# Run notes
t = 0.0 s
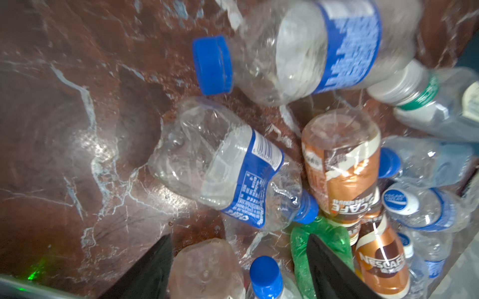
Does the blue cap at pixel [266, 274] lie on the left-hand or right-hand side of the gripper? right
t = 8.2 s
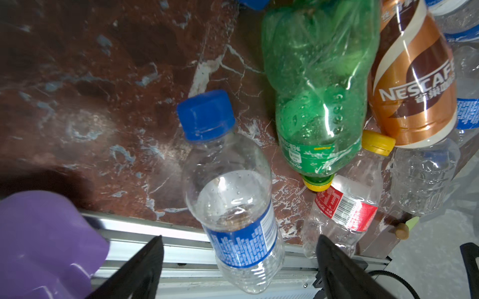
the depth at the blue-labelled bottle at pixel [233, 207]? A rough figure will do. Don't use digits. ninety-eight millimetres
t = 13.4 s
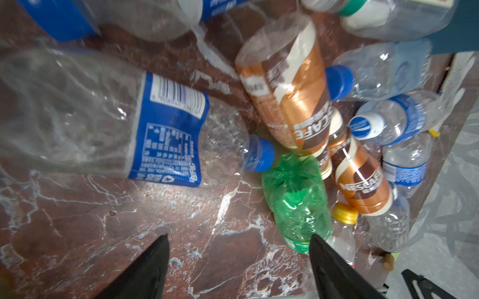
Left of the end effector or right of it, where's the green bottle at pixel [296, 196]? right
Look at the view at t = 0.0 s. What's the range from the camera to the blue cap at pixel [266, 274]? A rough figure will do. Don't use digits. one hundred fifty-nine millimetres
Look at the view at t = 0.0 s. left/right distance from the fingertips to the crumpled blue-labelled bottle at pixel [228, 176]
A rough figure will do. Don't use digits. left: six millimetres
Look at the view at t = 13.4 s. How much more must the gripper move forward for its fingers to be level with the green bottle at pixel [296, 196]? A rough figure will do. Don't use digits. fifty millimetres
